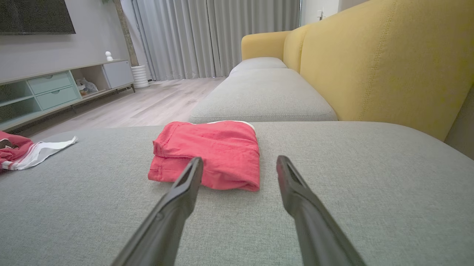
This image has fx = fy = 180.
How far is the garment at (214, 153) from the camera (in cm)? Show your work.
Real span: about 15.8 cm
Edges: (153, 151), (259, 156)
Span in pixels = sqrt((259 - 153)^2 + (156 - 151)^2) = 106 px
Distance from the camera = focal length * real span / span in pixels = 180 * 15.8 / 106 = 26.8 cm
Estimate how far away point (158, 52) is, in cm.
357.1
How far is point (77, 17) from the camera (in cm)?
225.6
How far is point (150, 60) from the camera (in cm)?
365.1
